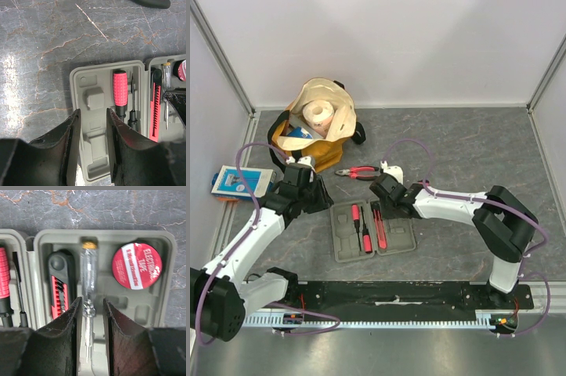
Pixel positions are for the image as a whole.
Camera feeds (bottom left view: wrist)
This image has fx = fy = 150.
Projected onto the approach axis, the distance from the fingertips to the tape roll at (x=137, y=266) comes to 0.5 inches.
The approach-axis offset between the TCP and the cutter at (x=60, y=287) is 0.4 inches.
The lateral move that lines the hand up with the tape roll at (x=137, y=266) is 1.5 inches to the right.
Compared with the fingertips, the cutter at (x=60, y=287) sits off to the side by 1.2 inches to the left.
